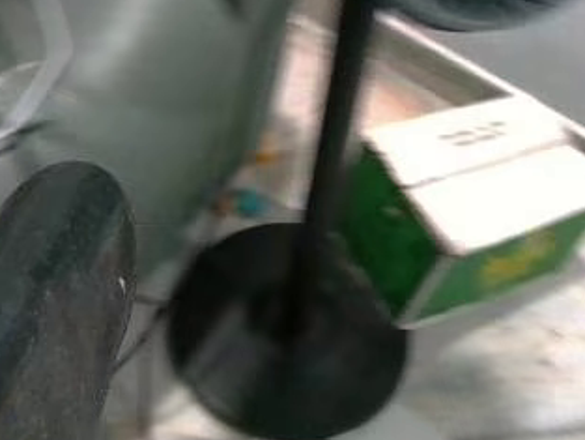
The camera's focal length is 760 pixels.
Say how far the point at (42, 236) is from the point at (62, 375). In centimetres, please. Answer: Roughly 1.5 centimetres.
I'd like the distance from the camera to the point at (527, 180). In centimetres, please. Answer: Around 92.6 centimetres.
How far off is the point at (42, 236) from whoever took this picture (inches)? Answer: It's 3.2 inches away.
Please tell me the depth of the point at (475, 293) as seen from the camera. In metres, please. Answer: It's roughly 0.961 metres from the lens.
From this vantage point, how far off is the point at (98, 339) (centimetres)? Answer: The depth is 8.9 centimetres.
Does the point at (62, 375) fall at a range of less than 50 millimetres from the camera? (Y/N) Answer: N
